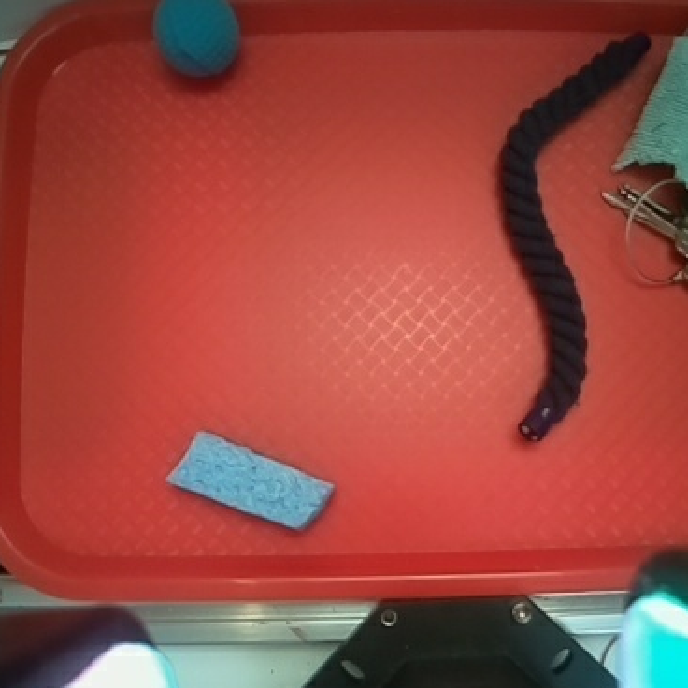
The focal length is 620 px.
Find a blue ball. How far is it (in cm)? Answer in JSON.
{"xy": [195, 30], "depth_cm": 28.2}
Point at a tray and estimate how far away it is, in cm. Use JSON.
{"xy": [397, 247], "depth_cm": 30.7}
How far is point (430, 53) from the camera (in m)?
0.316
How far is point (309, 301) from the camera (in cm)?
30.4
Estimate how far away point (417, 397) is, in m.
0.302
